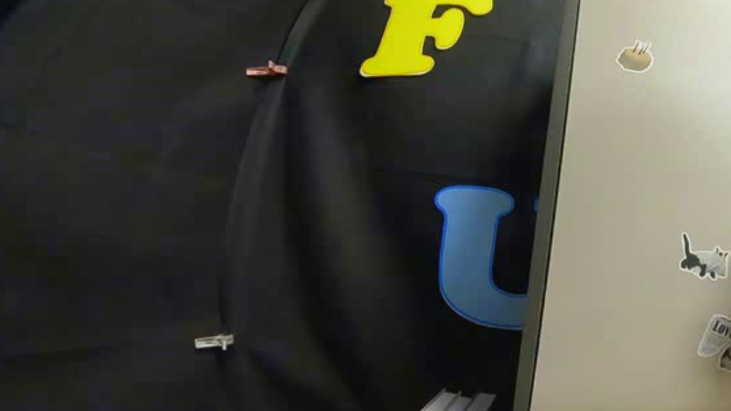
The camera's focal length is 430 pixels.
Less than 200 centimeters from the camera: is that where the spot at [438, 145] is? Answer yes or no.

yes

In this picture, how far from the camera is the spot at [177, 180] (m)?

about 0.865 meters

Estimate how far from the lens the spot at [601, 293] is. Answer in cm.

about 34.2 centimeters

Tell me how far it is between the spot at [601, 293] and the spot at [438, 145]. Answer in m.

about 0.590 meters

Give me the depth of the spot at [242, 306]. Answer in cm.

about 96.8 centimeters

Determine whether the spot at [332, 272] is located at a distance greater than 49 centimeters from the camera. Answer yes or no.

yes

